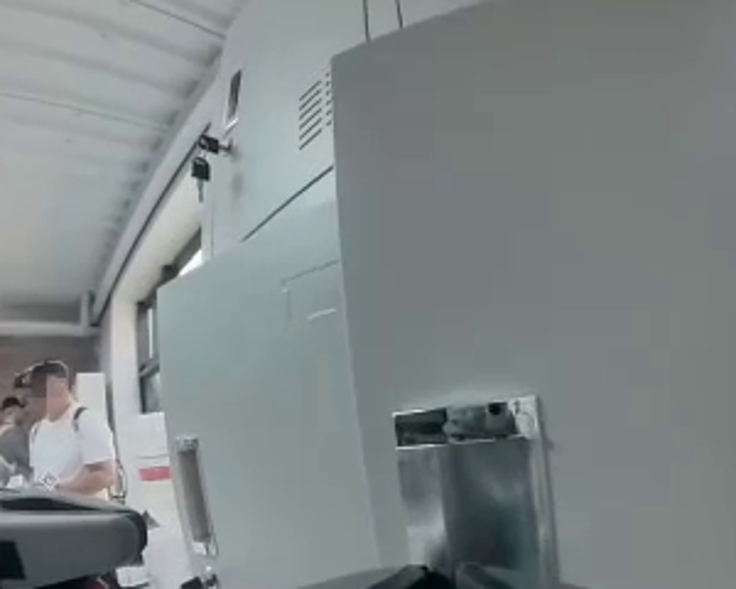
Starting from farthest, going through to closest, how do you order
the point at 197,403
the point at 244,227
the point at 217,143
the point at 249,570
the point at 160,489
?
1. the point at 160,489
2. the point at 217,143
3. the point at 244,227
4. the point at 197,403
5. the point at 249,570

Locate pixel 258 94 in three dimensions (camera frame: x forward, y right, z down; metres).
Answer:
(0.413, -0.125, -0.225)

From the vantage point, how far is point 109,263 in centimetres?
315.5

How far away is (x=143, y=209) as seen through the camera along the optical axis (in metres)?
2.484

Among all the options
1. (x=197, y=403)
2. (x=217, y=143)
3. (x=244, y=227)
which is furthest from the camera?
(x=217, y=143)

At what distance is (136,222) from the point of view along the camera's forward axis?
2.605 meters

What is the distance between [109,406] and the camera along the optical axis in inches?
128.11

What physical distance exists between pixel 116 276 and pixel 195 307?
3780 mm

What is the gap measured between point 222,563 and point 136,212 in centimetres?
279.8

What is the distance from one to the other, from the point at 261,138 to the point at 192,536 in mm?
387

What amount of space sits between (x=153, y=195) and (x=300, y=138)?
2.483 metres

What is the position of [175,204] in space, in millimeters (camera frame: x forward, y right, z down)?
(2335, -1213, -593)

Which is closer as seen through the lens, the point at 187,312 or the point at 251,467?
the point at 251,467

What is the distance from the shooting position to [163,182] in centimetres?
226.9

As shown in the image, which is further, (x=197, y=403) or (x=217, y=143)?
(x=217, y=143)

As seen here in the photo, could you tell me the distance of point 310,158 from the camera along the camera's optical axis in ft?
1.012

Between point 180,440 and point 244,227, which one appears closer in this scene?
point 180,440

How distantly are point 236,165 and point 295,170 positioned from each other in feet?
0.447

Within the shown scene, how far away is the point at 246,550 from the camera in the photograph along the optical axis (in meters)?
0.242

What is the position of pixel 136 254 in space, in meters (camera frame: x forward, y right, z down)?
(2.829, -1.813, -0.375)

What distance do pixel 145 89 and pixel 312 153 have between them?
7.004 ft

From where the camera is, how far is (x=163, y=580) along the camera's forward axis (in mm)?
1157

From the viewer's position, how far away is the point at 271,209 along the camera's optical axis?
1.127 ft
